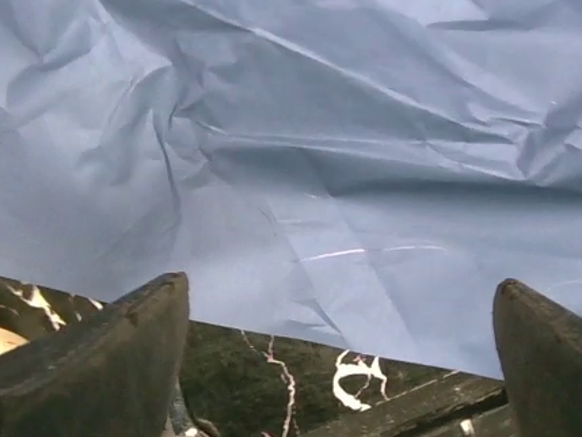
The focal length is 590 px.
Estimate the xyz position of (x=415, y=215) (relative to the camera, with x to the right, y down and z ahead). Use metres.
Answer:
(0.060, -0.002, 0.273)

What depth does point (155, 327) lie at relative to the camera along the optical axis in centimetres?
13.0

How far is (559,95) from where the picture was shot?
10.58 inches

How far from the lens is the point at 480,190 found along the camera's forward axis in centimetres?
27.4

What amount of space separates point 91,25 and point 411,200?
15.6 cm

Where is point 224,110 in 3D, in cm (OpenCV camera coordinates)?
(-2.8, -4.6, 25.6)

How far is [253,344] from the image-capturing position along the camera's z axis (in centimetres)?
28.0

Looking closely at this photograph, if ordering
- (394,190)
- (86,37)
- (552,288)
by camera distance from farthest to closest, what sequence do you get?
(552,288) → (394,190) → (86,37)

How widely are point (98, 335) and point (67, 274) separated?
0.552 ft

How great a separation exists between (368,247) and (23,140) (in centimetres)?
15.4

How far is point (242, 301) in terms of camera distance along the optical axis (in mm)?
275

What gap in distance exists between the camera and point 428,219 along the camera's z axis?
0.274m

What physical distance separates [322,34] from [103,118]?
0.098 metres

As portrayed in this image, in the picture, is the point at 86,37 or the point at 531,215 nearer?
the point at 86,37

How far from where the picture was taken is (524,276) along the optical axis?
0.943 ft

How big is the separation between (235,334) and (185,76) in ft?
0.388

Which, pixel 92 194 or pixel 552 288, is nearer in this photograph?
pixel 92 194

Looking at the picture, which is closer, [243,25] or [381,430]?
[243,25]

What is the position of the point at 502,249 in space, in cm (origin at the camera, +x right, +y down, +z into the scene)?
(10.6, 1.5, 28.3)

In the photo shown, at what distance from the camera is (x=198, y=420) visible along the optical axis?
0.285 m

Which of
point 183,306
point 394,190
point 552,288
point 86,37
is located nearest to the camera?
point 183,306

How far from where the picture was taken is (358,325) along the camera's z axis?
0.927 ft
